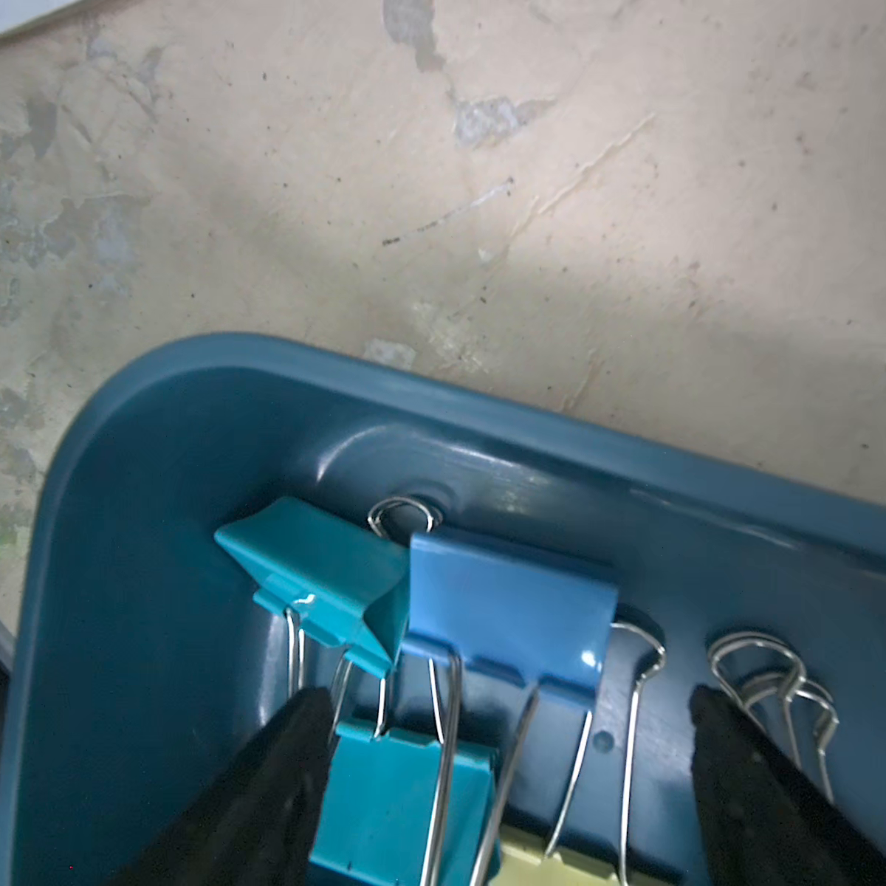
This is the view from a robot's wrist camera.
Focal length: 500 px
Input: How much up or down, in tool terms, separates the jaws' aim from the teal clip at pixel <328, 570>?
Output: 0.3 centimeters up
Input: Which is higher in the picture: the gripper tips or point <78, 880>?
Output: the gripper tips
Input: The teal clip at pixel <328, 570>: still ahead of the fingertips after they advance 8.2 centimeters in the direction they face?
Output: no
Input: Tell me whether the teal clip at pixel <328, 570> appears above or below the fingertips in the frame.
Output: above
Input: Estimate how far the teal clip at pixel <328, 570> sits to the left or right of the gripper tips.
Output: 4.7 centimeters left
